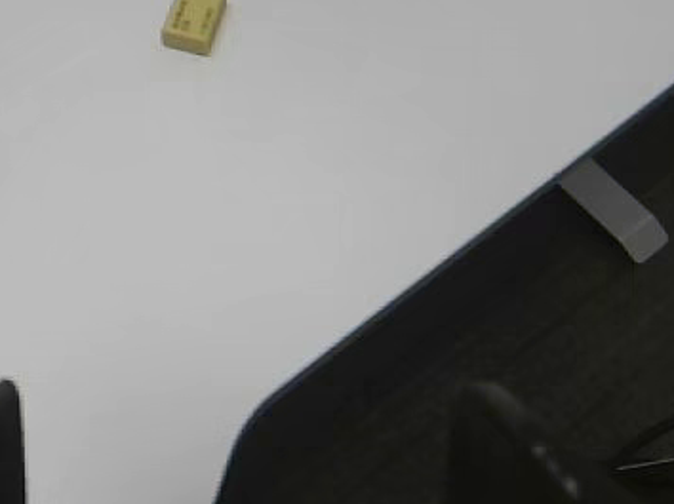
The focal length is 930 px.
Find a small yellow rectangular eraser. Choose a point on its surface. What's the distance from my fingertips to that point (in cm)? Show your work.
Where the fingertips would meet: pixel (230, 450), depth ≈ 12.0 cm
Small yellow rectangular eraser: pixel (200, 0), depth ≈ 40.6 cm
Forward = object depth − fingertip depth = 40.6 − 12.0 = 28.6 cm
Right of the fingertips ≈ -0.7 cm
Down from the fingertips ≈ -12.0 cm
Straight-line distance = √(forward² + right² + down²) = √(28.6² + (-0.7)² + (-12.0)²) = 31.0 cm
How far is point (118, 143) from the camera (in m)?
0.38
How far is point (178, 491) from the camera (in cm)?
31.6
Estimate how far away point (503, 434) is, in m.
0.10
